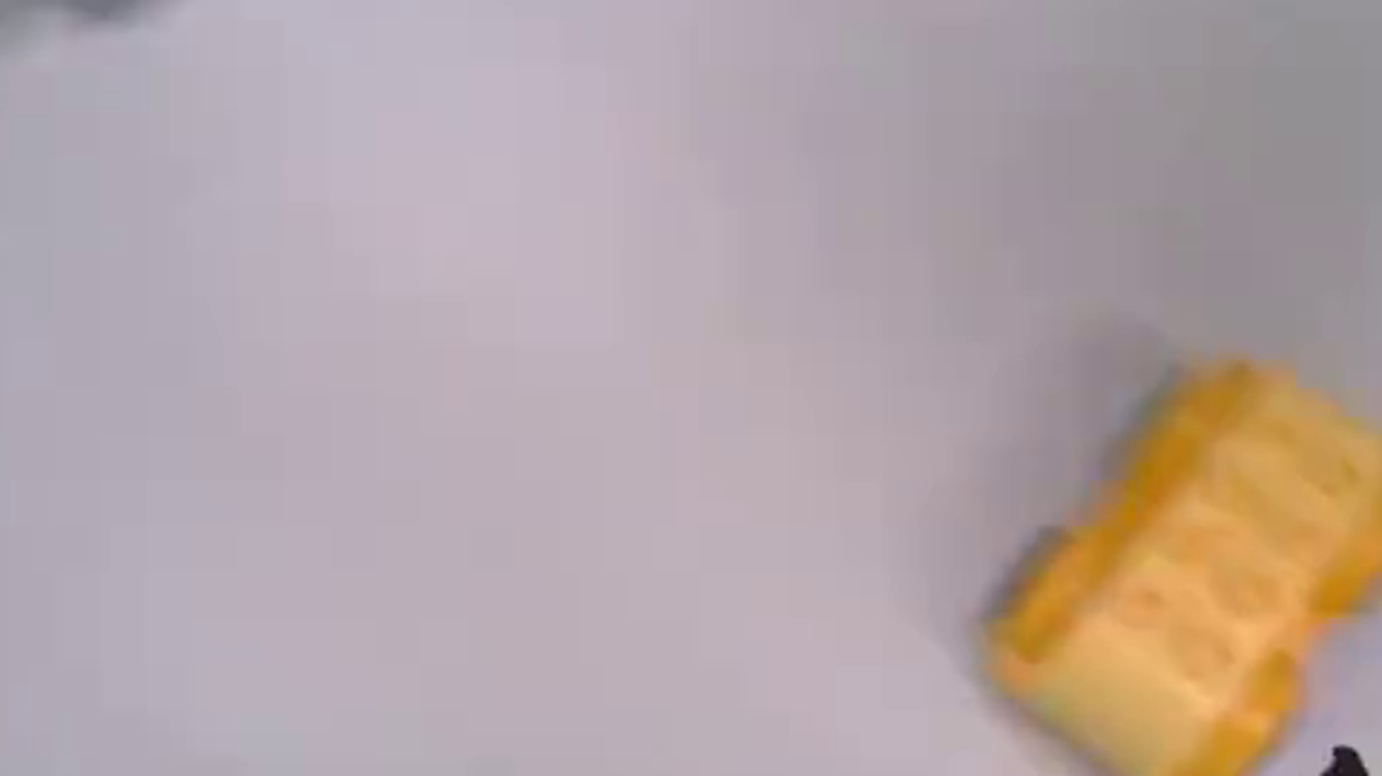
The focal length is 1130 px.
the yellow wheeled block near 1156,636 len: 91 mm.
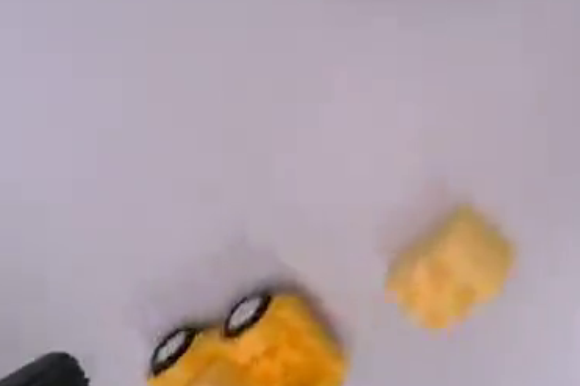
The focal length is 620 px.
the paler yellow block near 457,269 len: 52 mm.
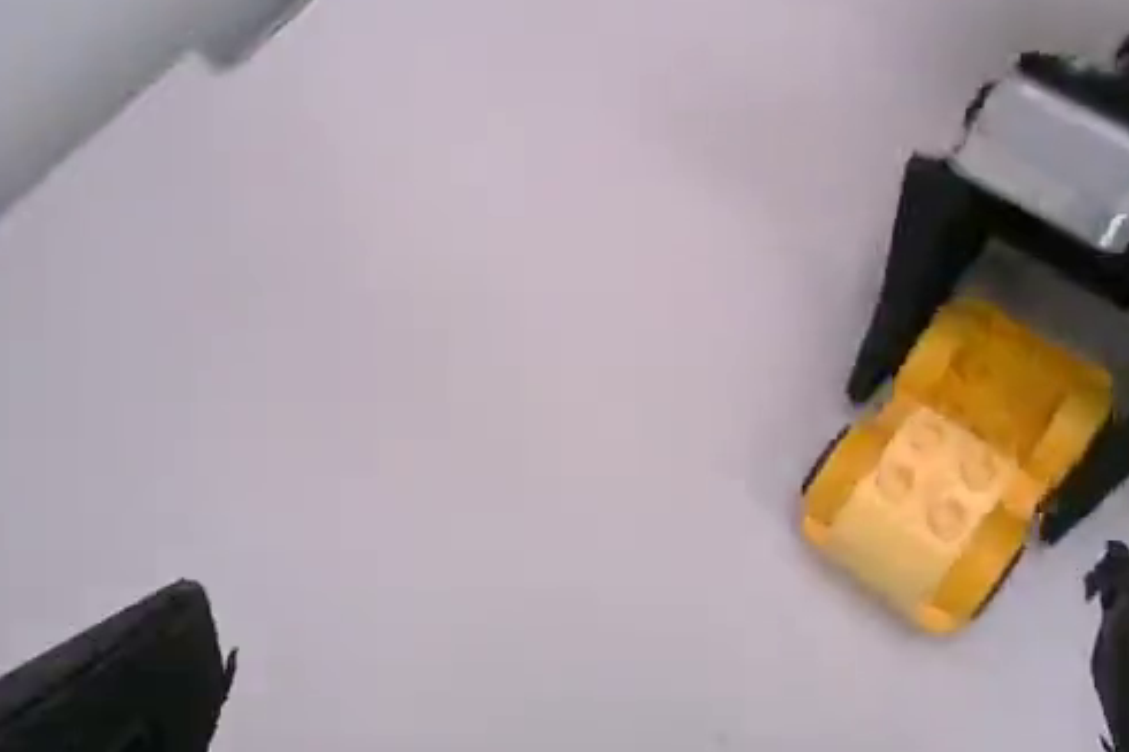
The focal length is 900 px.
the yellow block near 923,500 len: 89 mm.
